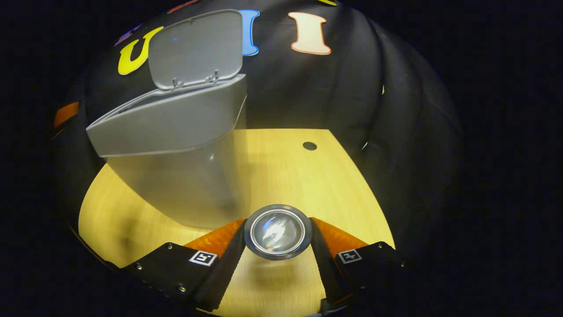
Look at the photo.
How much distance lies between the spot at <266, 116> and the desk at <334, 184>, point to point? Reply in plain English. 0.368 meters
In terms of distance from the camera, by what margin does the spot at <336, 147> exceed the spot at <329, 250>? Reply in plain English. About 0.407 meters.
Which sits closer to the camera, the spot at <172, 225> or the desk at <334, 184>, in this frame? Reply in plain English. The spot at <172, 225> is closest.
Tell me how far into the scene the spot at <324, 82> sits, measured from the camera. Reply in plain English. Depth: 0.453 meters.
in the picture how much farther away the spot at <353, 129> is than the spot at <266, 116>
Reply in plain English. 0.094 meters more distance.
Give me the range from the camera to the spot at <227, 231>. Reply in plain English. Close to 0.108 meters.
